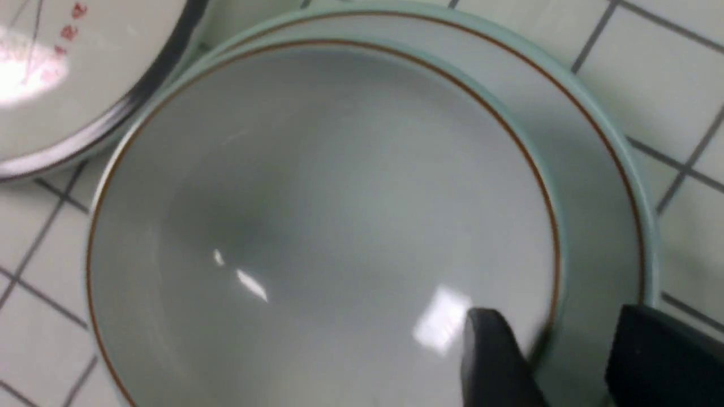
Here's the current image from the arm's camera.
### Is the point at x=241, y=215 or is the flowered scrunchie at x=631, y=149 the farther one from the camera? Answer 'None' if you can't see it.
None

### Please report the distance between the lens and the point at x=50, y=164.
18.2 cm

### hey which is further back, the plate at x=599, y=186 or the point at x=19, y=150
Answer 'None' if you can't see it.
the point at x=19, y=150

